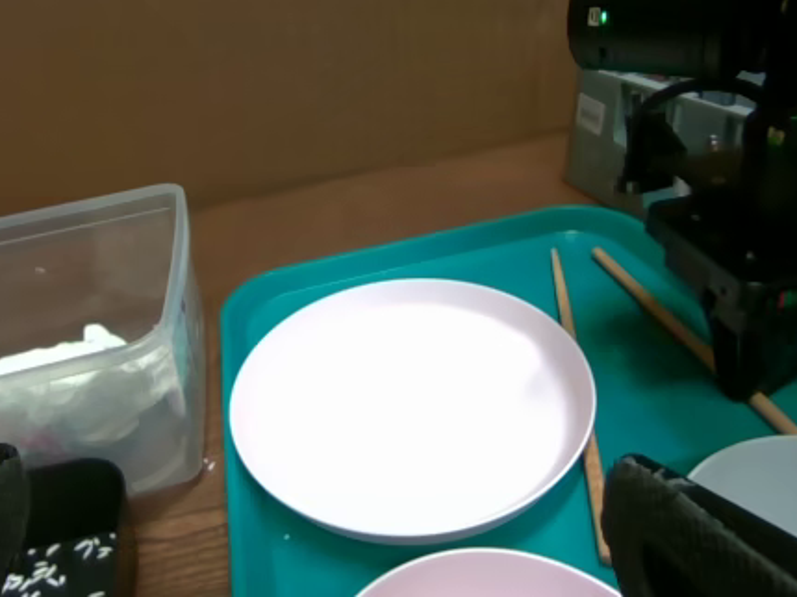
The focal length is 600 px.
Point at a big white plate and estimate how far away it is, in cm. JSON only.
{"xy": [414, 395], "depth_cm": 33.2}
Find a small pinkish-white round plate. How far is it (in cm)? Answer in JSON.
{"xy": [475, 566], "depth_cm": 20.0}
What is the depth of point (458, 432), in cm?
30.3
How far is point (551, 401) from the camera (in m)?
0.305
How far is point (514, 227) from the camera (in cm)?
45.5
